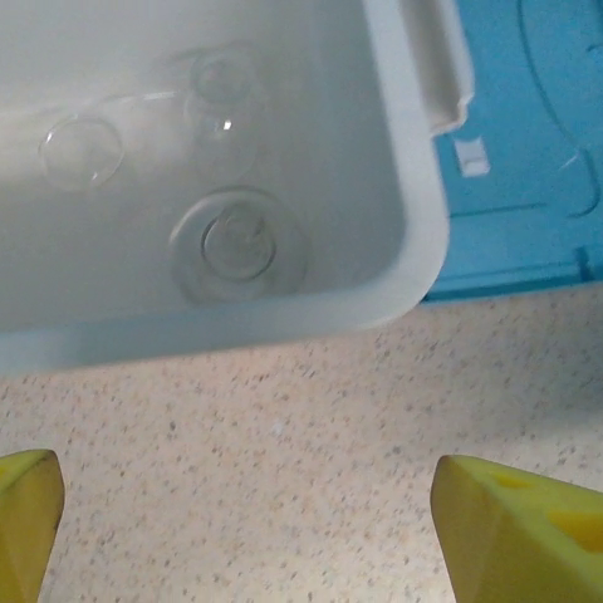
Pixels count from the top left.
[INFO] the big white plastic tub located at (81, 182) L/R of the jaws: left
